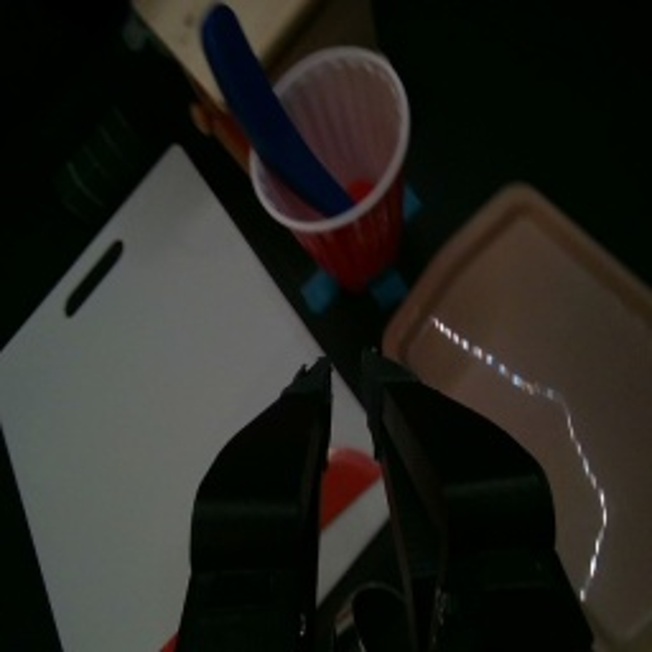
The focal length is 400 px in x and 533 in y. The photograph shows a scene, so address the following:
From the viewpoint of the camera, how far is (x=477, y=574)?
0.229 ft

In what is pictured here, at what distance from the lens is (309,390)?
0.11 m

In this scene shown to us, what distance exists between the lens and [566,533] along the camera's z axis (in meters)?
0.23

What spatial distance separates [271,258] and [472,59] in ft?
0.74

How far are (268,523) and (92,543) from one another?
331 millimetres

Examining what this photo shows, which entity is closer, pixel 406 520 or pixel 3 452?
pixel 406 520

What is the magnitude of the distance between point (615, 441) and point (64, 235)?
0.53 m

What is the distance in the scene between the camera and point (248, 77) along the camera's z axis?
0.705 feet

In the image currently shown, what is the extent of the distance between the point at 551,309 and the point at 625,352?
0.05m

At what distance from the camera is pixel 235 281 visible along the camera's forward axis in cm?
36.1

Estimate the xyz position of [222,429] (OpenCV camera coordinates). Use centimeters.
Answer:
(-8.4, 6.3, 32.0)

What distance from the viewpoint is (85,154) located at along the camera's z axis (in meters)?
0.42

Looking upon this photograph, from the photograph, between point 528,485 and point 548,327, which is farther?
point 548,327

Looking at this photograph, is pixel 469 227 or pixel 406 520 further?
pixel 469 227

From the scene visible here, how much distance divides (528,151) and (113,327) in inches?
15.33

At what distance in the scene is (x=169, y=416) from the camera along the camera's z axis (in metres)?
0.34

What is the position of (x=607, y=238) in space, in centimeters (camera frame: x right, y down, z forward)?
(19.6, -4.5, 27.7)

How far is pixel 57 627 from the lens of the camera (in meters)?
0.31

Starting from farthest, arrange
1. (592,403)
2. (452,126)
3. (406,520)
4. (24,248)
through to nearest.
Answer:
(24,248) → (452,126) → (592,403) → (406,520)

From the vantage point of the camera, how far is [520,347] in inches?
10.67

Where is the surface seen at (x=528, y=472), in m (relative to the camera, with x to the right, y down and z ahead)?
(0.038, 0.021, 0.075)

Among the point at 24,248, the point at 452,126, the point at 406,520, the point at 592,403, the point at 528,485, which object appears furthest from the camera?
the point at 24,248
